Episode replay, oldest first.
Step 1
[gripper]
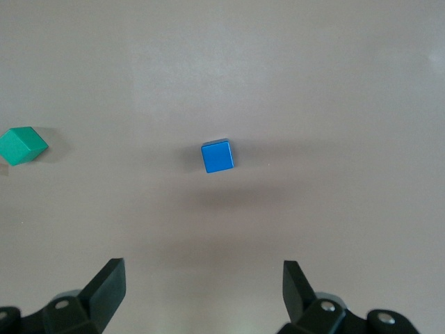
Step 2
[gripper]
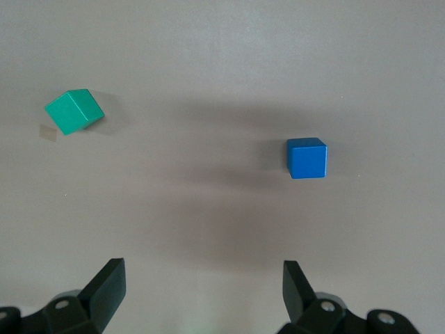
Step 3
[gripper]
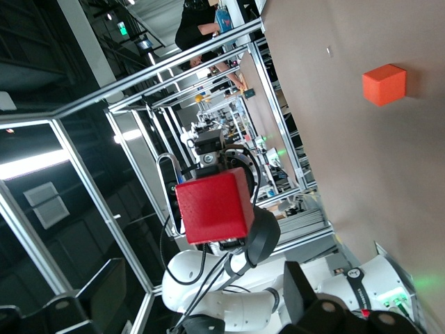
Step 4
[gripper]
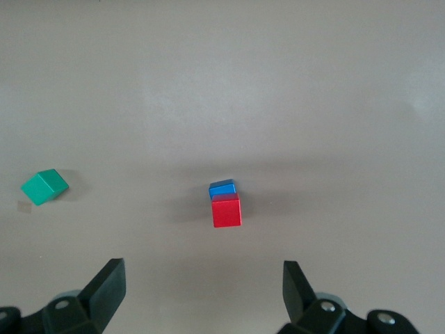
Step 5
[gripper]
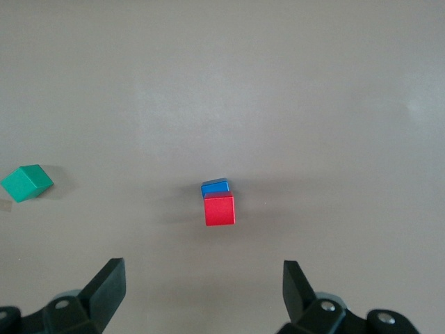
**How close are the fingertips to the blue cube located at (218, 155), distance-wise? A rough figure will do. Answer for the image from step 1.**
around 13 inches

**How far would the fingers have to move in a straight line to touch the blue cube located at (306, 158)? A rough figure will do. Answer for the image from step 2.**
around 11 inches

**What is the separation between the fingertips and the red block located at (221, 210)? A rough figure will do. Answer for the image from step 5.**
around 11 inches

